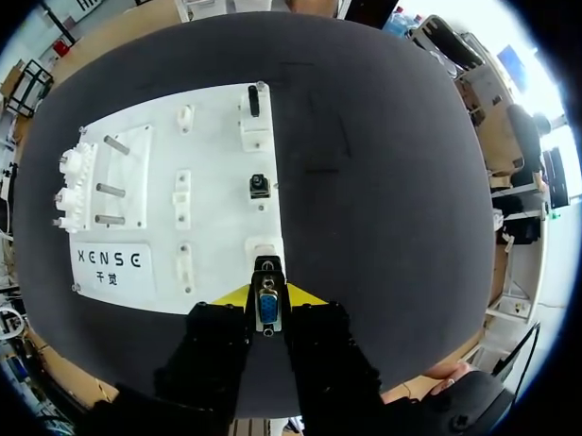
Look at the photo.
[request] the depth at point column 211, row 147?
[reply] 18.2 centimeters
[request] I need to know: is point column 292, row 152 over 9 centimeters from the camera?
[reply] yes
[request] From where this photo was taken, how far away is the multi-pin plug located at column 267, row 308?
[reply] 9.8 centimeters
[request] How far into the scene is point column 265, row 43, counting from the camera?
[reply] 20.8 centimeters
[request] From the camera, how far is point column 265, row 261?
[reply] 10.7 centimeters
